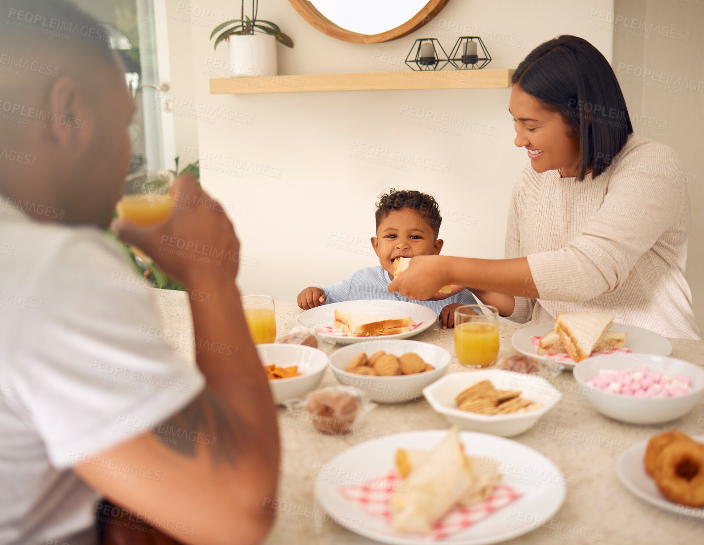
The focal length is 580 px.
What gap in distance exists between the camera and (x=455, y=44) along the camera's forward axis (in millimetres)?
2516

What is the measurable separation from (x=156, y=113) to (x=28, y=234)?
386cm

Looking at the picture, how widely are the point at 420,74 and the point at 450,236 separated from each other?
0.77m

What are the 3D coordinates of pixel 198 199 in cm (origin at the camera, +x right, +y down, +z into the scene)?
(-20, -10, 77)

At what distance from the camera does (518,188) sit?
2041 mm

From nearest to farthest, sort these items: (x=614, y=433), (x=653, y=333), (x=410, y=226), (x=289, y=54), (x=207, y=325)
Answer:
(x=207, y=325) → (x=614, y=433) → (x=653, y=333) → (x=410, y=226) → (x=289, y=54)

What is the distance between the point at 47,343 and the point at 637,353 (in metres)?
1.10

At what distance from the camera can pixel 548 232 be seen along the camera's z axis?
1909 millimetres

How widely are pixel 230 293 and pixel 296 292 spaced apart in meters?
2.45

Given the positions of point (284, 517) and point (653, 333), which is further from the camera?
point (653, 333)

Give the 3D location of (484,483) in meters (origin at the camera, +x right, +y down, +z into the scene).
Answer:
(0.18, 0.28, 0.78)

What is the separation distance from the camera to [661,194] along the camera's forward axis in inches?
62.2

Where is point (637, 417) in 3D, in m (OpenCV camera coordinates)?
(0.49, 0.25, 1.00)

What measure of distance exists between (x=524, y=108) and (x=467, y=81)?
702 millimetres

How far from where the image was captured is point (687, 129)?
107 inches

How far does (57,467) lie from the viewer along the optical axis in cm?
60

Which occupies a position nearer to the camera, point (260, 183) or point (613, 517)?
point (613, 517)

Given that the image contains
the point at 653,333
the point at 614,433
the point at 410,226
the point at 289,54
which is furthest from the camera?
the point at 289,54

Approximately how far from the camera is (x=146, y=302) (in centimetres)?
57

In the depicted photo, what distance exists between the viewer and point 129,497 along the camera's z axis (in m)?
0.57

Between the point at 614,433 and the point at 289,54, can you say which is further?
the point at 289,54

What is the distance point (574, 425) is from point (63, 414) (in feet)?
2.79

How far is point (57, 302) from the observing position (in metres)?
0.51
